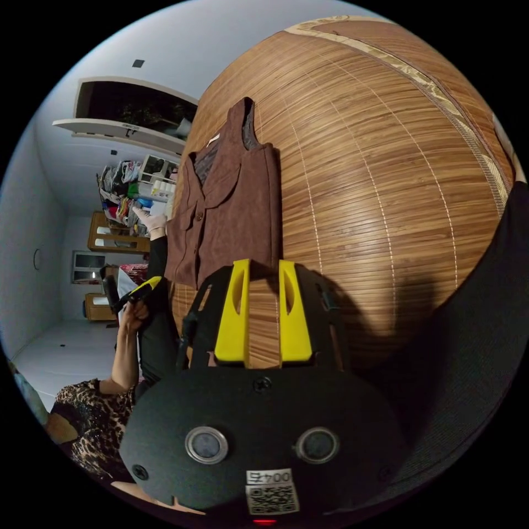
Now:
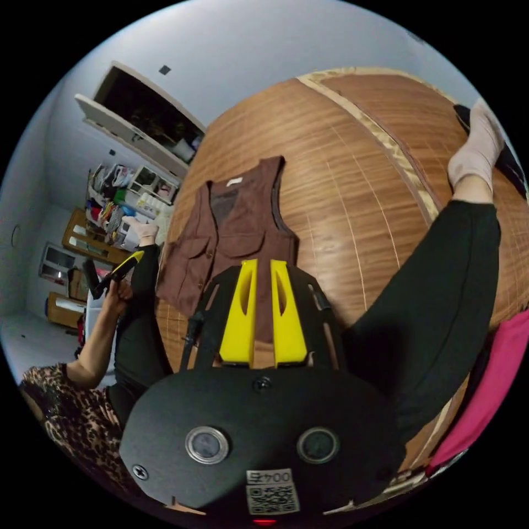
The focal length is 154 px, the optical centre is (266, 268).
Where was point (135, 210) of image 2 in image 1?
[151, 199]
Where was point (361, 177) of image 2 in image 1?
[390, 120]
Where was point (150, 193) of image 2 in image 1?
[162, 179]
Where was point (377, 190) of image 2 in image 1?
[421, 141]
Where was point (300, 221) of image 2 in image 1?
[301, 198]
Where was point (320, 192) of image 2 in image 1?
[328, 147]
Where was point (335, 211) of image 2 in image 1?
[356, 177]
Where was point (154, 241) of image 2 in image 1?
[164, 232]
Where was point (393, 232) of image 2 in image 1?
[453, 220]
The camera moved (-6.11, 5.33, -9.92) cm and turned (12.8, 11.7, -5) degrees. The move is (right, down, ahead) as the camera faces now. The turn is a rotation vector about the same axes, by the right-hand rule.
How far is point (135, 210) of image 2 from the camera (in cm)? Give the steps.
Match in image 1: (151, 199)
Lens distortion: too large to triangulate
Depth ~ 208.4 cm
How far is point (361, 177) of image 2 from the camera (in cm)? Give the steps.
Match in image 1: (390, 120)
Lens distortion: too large to triangulate
Depth ~ 26.3 cm
